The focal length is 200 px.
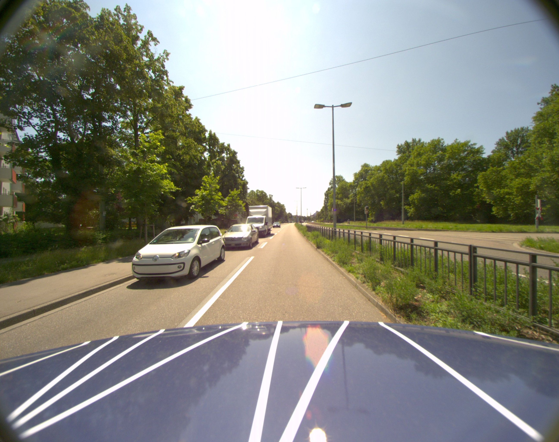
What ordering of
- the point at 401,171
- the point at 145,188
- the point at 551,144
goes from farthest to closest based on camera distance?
the point at 401,171 > the point at 551,144 > the point at 145,188

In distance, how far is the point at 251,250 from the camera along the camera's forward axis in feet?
37.4

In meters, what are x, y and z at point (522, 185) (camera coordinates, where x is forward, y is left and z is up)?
(32.48, -40.05, 6.16)

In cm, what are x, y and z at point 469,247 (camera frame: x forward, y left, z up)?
(1155, -1109, -139)

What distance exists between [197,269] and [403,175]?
7488 cm

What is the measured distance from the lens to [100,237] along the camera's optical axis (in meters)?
12.3

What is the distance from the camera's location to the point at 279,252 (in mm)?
10334

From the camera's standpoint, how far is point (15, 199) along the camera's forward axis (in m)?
19.8

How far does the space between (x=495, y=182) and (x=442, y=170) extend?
910 inches

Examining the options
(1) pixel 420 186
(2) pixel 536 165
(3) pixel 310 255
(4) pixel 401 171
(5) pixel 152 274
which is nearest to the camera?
(5) pixel 152 274

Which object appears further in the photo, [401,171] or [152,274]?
[401,171]

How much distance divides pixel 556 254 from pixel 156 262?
15217 mm

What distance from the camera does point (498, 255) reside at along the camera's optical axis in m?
9.15

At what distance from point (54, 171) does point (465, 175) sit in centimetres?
6670

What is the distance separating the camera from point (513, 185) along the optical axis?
106 ft

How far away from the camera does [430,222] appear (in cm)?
4513

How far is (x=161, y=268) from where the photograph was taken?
16.0ft

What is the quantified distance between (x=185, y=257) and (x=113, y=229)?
509 inches

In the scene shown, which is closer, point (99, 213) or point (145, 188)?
point (145, 188)

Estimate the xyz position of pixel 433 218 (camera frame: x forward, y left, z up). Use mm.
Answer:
(51615, -40233, 1144)

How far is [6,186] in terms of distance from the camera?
72.0 feet

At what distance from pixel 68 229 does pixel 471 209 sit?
7544cm

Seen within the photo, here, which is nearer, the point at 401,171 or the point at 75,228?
the point at 75,228
